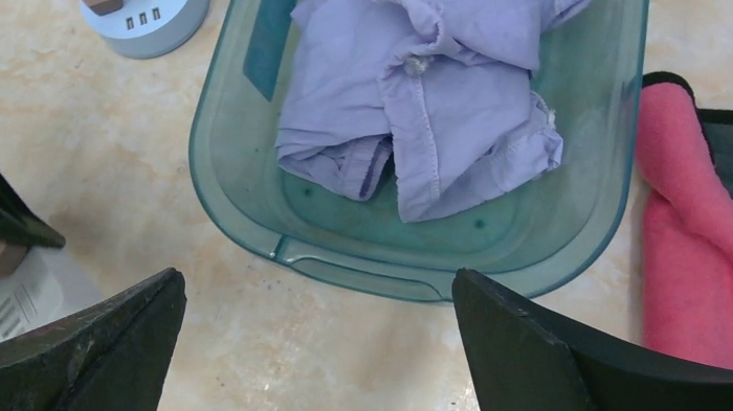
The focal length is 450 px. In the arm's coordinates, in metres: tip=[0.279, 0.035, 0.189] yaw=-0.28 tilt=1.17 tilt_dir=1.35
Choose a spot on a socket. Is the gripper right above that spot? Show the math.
Socket: at (142, 30)
Going straight down, the gripper lands at: (358, 318)
Gap right in the image ≈ -0.174 m
Gap up in the image ≈ 0.231 m
Image right, in the arm's axes = (cos(yaw), sin(yaw)) = (cos(-0.28), sin(-0.28)) = (0.961, -0.276)
Image up, in the arm's axes = (-sin(yaw), cos(yaw)) = (0.276, 0.961)
Move = gap right × image right + gap up × image up = -0.174 × (0.961, -0.276) + 0.231 × (0.276, 0.961) = (-0.103, 0.270) m
New position = tip + move = (0.279, 0.035) + (-0.103, 0.270) = (0.176, 0.305) m
Length of the move = √((-0.103)² + 0.270²) = 0.289 m
Lined up (within 0.02 m)? 0.289 ≥ 0.02, so no
